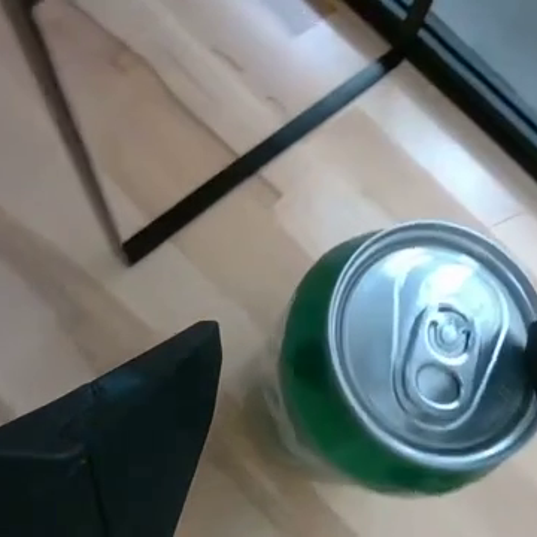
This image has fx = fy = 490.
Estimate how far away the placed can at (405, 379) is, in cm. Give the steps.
Physical size: about 5.6 cm
Edge pixels: (402, 493), (410, 223)
Apparent size = sqrt((410 - 402)^2 + (493 - 223)^2) = 270 px
Depth = focal length * physical size / apparent size = 490 * 5.6 / 270 = 10.2 cm
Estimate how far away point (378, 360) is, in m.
0.097
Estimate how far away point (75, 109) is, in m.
0.227
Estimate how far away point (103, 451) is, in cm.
6.1
